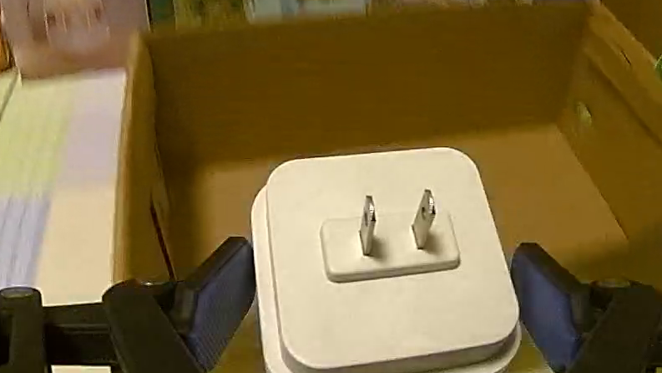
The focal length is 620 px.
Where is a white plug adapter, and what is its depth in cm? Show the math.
Position in the image: (385, 289)
Opposite edges: (257, 288), (507, 266)
Span in pixels = sqrt((507 - 257)^2 + (288 - 266)^2) = 251 px
True span: about 5.7 cm
Depth = focal length * true span / span in pixels = 620 * 5.7 / 251 = 14.1 cm
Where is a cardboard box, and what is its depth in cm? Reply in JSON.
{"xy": [589, 161], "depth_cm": 49.1}
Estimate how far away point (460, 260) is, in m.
0.137
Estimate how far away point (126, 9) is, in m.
0.513
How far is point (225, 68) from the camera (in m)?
0.406
